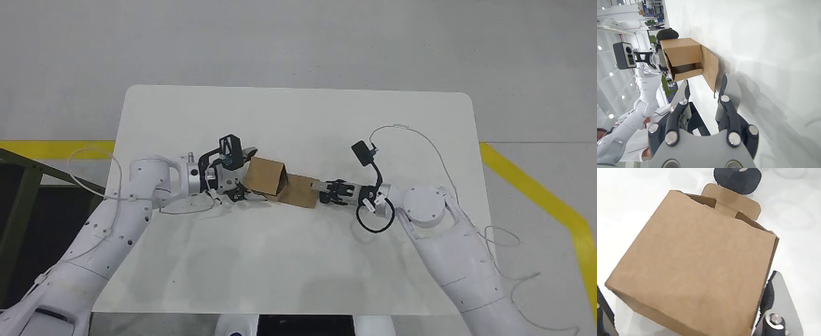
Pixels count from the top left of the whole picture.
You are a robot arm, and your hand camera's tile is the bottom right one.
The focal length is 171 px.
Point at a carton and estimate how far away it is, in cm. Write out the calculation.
Location: (695, 273)
Endpoints: (642, 230), (763, 290)
Size in the image = √((763 − 642)² + (290 − 230)²) = 135 px
Actual size ≈ 8.1 cm
Distance = focal length × actual size / size in the image = 171 × 8.1 / 135 = 10.3 cm
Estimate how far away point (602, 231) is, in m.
0.195
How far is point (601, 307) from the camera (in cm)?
8.4
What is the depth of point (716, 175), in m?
0.231
